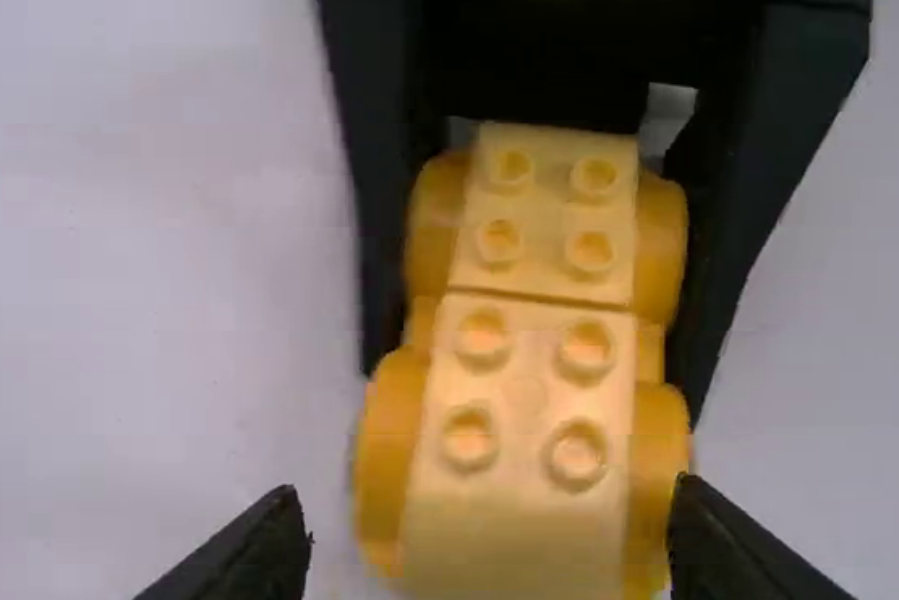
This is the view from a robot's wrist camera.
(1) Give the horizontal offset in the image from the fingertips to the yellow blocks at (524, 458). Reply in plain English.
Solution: To line the gripper up with the yellow blocks at (524, 458), it needs to move 0.6 cm right.
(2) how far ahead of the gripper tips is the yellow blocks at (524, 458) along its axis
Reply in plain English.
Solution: The forward offset of the yellow blocks at (524, 458) from the gripper's fingertips along the gripper's pointing direction is 1.1 cm.
